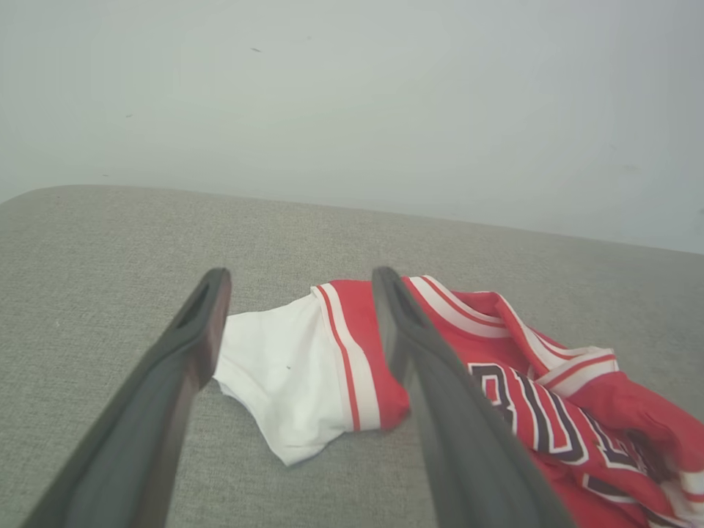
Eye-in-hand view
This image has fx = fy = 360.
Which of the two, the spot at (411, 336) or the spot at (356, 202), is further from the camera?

the spot at (356, 202)

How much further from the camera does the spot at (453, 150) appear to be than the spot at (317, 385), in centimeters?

roughly 38.2 centimetres

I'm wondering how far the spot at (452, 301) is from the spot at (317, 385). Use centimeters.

roughly 12.4 centimetres

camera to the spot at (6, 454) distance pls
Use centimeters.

roughly 16.9 centimetres

